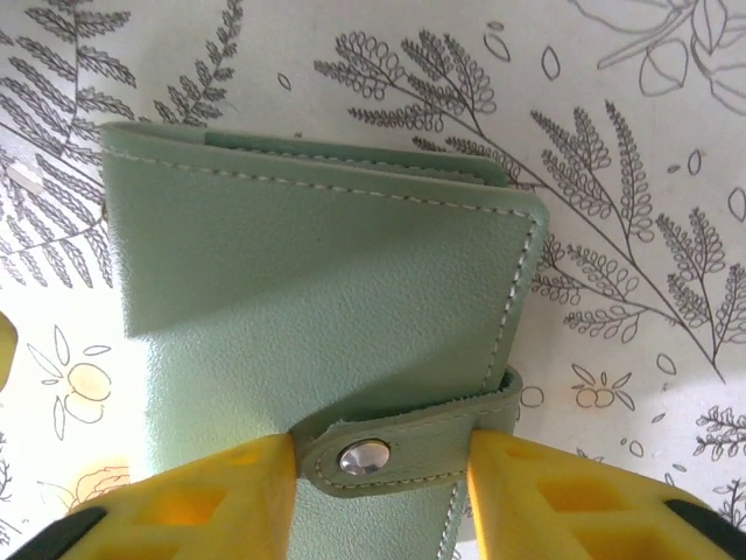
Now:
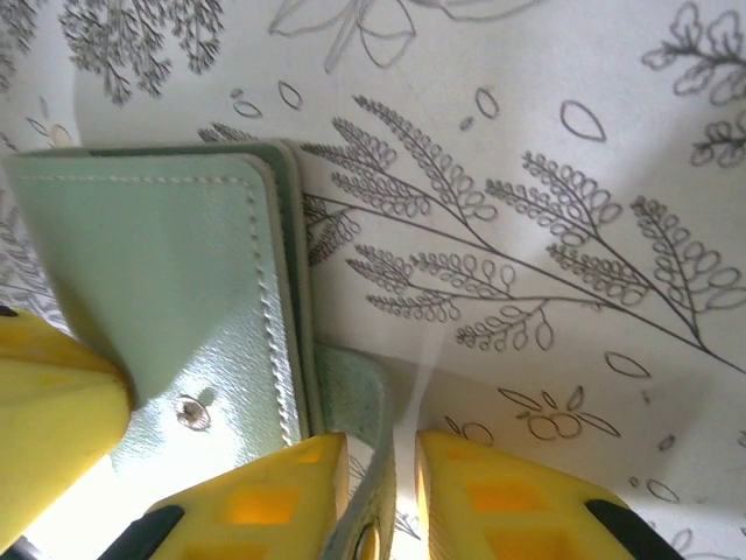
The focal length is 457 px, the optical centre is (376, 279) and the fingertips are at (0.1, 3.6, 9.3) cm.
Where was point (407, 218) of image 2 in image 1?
[586, 215]
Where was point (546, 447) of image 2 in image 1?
[580, 412]
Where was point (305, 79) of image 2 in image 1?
[574, 61]
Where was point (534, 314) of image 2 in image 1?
[632, 316]
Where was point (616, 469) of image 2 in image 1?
[617, 432]
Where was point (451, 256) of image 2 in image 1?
[601, 256]
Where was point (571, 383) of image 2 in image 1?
[626, 369]
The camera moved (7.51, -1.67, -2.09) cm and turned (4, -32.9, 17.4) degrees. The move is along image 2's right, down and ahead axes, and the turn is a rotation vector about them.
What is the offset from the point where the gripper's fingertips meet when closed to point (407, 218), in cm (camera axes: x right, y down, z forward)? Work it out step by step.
Match in image 1: (586, 215)
Lens distortion: small
With the camera's turn undone = (586, 215) rotated by (-4, 32.9, -17.4) degrees = (1021, 64)
Shift in x = 1021 - 407 = 614 px
Pixels from centre = 1021 - 376 = 645 px
Depth = (focal length × move right - pixels from centre × move ahead) / shift = (457 × 7.51 - 645 × (-2.09)) / 614 = (3432.07 - (-1348.05)) / 614 = 4780.12 / 614 = 7.8 cm
Right of the camera = (x - centre x) × depth / focal length = (407 - 376) × 7.8 / 457 = 0.5 cm
Down from the camera = (y - centre y) × depth / focal length = (218 - 279) × 7.8 / 457 = -1.0 cm
From the fingertips = (right, down, depth) - fingertips = (0.5, -1.0, 7.8) - (0.1, 3.6, 9.3) = (0.4, -4.6, -1.5) cm
Between the fingers? no
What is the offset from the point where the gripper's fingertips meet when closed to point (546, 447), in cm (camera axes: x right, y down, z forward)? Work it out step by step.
Match in image 1: (580, 412)
Lens distortion: small
With the camera's turn undone = (580, 412) rotated by (-4, 32.9, -17.4) degrees = (1171, 380)
Shift in x = 1171 - 546 = 625 px
Pixels from centre = 1171 - 376 = 795 px
Depth = (focal length × move right - pixels from centre × move ahead) / shift = (457 × 7.51 - 795 × (-2.09)) / 625 = (3432.07 - (-1661.55)) / 625 = 5093.62 / 625 = 8.1 cm
Right of the camera = (x - centre x) × depth / focal length = (546 - 376) × 8.1 / 457 = 3.0 cm
Down from the camera = (y - centre y) × depth / focal length = (447 - 279) × 8.1 / 457 = 3.0 cm
From the fingertips = (right, down, depth) - fingertips = (3.0, 3.0, 8.1) - (0.1, 3.6, 9.3) = (2.9, -0.6, -1.2) cm
Between the fingers? maybe
